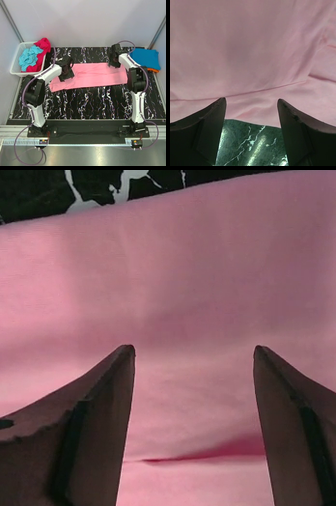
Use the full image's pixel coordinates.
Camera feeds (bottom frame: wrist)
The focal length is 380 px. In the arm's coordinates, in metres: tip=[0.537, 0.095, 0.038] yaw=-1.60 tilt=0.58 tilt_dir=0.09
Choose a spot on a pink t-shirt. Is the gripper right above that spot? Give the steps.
Pink t-shirt: pixel (193, 291)
Spot straight below the gripper: (196, 334)
Offset right in the picture ≈ -0.002 m
Offset up in the picture ≈ 0.020 m
Picture right, in the arm's axes = (cos(yaw), sin(yaw)) = (cos(-1.60), sin(-1.60)) = (-0.029, -1.000)
Picture up, in the arm's axes = (-sin(yaw), cos(yaw)) = (1.000, -0.029)
Move = offset right × picture right + offset up × picture up = -0.002 × (-0.029, -1.000) + 0.020 × (1.000, -0.029) = (0.020, 0.001) m
New position = tip + move = (0.537, 0.095) + (0.020, 0.001) = (0.557, 0.096) m
Length of the move = √(0.020² + 0.001²) = 0.02002 m
Lined up (within 0.02 m)? 0.02002 ≥ 0.02, so no
